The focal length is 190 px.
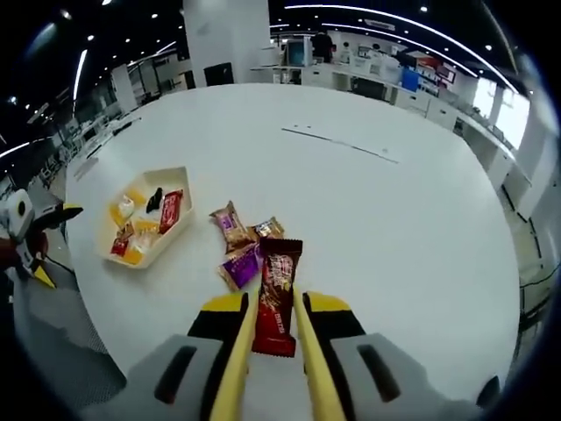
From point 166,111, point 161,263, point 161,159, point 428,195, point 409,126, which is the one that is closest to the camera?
point 161,263

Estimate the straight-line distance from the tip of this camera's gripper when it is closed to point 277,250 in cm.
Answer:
3.5

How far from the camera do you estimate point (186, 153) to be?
0.397m

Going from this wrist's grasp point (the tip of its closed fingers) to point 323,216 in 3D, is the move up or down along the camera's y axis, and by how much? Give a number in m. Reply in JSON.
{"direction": "up", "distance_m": 0.051}

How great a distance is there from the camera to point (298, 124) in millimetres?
456

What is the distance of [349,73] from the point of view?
1557mm

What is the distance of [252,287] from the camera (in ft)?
0.629

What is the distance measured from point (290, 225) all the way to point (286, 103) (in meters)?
0.556

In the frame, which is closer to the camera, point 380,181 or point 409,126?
point 380,181

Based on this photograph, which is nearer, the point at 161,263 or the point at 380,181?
the point at 161,263

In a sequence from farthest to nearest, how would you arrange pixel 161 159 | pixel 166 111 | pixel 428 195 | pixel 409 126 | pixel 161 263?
pixel 166 111, pixel 409 126, pixel 161 159, pixel 428 195, pixel 161 263

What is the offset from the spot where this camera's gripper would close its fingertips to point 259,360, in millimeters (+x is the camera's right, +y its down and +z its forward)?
(-29, 91, 13)

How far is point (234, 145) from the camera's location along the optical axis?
40.0cm

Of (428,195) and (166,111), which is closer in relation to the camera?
(428,195)

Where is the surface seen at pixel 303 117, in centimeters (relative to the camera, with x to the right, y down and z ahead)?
(7.8, -28.7, 49.8)

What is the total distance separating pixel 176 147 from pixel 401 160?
0.571 m

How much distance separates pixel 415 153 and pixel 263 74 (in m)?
3.101

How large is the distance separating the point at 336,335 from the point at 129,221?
348mm

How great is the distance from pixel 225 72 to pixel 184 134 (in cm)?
242.9

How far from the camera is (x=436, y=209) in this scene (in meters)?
0.250

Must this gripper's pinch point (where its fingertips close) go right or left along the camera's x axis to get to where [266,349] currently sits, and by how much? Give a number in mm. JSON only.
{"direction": "left", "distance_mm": 19}

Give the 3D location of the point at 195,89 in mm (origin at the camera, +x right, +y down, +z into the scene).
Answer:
(-657, -995, 1132)

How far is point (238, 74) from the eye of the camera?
2.177 meters

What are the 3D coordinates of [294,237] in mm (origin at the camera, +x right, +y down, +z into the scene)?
(22, 31, 234)

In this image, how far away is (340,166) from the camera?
0.330 m

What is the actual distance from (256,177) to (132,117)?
133.1 centimetres

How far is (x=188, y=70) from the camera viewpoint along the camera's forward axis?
2398 mm
